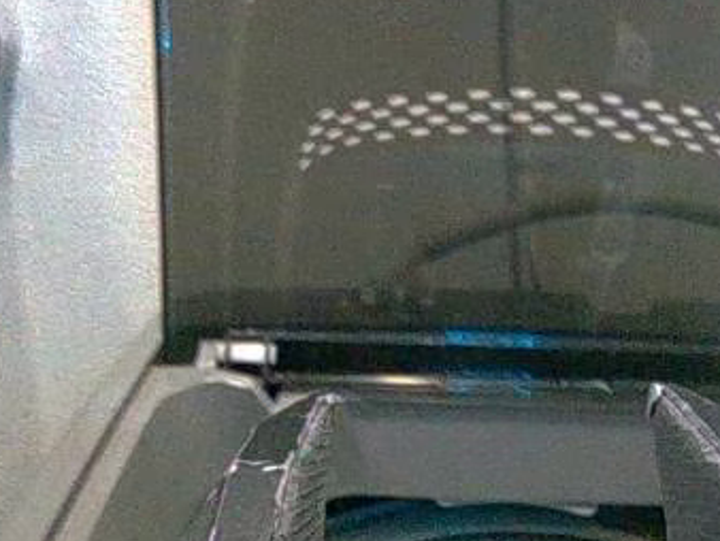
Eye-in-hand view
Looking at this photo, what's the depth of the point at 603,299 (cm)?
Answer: Approx. 50.7cm
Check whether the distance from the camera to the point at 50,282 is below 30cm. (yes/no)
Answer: No
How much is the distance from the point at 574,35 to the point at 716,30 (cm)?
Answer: Approx. 7.5cm
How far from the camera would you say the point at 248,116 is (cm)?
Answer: Approx. 47.9cm
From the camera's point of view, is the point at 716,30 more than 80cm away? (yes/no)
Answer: No
